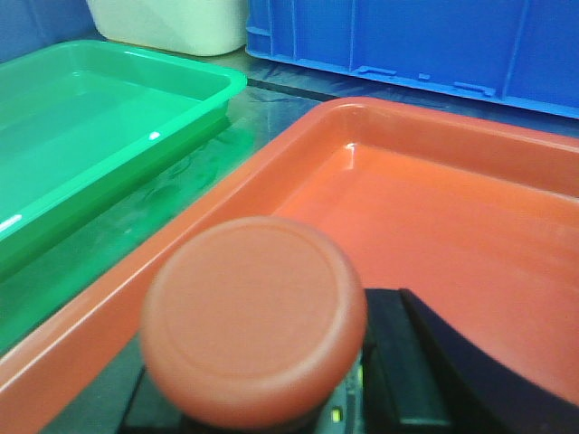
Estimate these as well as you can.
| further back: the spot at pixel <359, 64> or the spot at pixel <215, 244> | The spot at pixel <359, 64> |
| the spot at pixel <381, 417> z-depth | 3.1 inches |
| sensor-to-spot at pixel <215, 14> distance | 18.9 inches |
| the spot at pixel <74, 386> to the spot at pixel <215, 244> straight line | 5.7 inches |
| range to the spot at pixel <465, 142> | 11.7 inches |
